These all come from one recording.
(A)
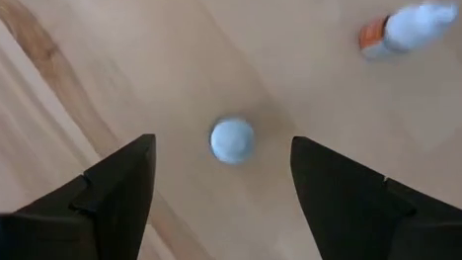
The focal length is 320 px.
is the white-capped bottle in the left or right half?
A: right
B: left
A: right

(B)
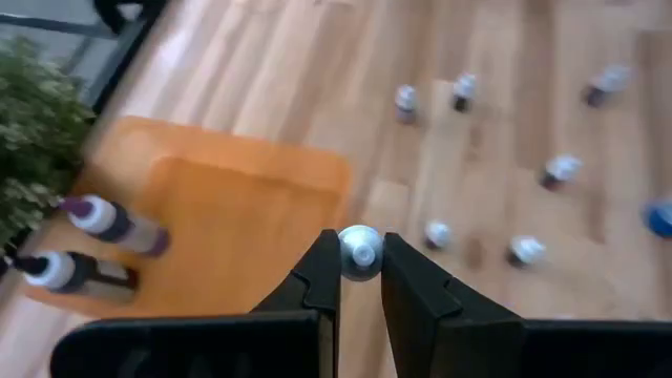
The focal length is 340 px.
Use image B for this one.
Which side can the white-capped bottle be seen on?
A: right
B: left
B: left

